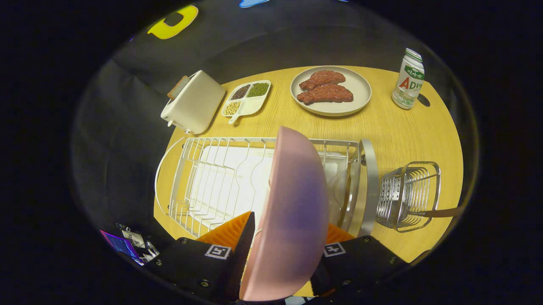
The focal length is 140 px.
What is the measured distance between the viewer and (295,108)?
30.9 cm

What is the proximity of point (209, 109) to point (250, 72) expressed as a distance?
0.243m

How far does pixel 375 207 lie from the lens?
88 millimetres

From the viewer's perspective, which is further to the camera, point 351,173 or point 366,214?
point 351,173

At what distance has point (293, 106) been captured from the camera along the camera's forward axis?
314mm

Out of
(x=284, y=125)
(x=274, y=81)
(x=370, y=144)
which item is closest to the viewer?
(x=370, y=144)

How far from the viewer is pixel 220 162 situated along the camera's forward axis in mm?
324

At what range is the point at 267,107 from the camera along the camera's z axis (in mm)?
345

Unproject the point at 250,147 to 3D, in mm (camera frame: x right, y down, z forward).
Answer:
(-55, -28, 306)

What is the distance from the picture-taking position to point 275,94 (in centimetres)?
35.6

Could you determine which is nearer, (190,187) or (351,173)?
(351,173)

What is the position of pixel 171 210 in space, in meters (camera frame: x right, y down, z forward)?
(-0.265, 0.154, 0.255)

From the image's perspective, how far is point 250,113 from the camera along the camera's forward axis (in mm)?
345

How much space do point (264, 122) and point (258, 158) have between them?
109 mm

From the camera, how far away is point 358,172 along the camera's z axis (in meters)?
0.146

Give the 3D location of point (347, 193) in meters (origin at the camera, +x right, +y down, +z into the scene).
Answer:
(0.115, 0.064, 0.193)

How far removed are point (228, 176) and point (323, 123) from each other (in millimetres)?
247

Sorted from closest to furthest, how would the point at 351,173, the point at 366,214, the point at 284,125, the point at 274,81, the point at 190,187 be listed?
1. the point at 366,214
2. the point at 351,173
3. the point at 284,125
4. the point at 190,187
5. the point at 274,81

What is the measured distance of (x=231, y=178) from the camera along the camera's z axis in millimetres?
298

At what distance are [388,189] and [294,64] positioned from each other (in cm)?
49.2

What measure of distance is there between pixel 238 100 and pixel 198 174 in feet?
0.920

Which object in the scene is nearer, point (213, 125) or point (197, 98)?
point (197, 98)

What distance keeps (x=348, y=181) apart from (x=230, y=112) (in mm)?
370
